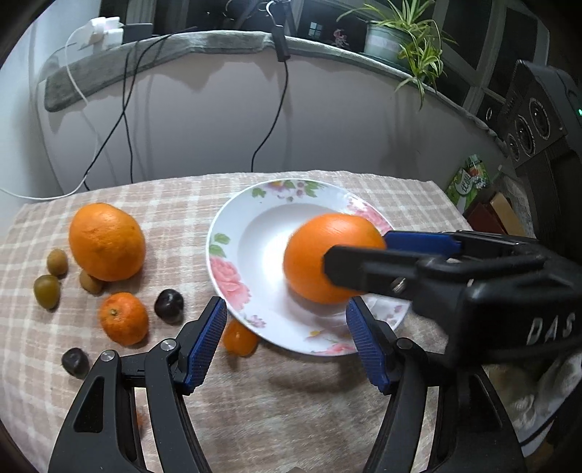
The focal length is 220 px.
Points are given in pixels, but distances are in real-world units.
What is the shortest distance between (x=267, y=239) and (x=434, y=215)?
28.4 centimetres

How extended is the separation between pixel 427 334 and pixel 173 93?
1.588ft

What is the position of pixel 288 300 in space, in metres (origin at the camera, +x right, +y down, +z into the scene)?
(0.002, 0.047, 0.172)

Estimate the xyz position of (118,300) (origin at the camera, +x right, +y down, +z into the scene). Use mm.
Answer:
(-117, 41, 118)

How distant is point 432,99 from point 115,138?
2.345 feet

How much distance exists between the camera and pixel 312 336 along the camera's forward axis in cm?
13.8

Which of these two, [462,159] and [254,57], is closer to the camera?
[254,57]

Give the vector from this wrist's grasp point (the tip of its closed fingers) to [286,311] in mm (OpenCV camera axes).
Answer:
(0, 17, 30)

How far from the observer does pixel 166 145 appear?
0.351m

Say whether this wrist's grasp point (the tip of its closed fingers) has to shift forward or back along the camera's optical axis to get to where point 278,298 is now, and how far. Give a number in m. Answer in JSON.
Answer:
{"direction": "forward", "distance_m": 0.040}

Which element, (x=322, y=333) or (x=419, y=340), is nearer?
(x=322, y=333)

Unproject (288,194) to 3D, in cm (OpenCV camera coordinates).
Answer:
(0.2, -4.9, 22.8)

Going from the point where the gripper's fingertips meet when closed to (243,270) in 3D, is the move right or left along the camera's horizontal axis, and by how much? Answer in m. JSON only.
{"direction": "left", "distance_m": 0.033}

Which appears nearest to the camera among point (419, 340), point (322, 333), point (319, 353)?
point (319, 353)

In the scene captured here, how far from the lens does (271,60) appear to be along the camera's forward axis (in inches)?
11.14

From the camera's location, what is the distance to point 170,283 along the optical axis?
168 mm

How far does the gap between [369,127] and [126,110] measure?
1.646 ft

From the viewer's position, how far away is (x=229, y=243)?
176mm

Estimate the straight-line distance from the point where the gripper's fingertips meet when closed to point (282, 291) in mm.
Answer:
47

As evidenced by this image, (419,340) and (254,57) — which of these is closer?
(419,340)

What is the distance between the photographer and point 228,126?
363mm

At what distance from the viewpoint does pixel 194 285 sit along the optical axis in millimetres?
172

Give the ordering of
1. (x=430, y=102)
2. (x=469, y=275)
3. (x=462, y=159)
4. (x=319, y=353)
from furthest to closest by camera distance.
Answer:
(x=462, y=159), (x=430, y=102), (x=319, y=353), (x=469, y=275)

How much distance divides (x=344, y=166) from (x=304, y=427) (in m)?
0.520

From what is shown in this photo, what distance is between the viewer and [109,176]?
1.130ft

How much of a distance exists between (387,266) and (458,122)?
27.68 inches

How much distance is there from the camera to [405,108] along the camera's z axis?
40.5cm
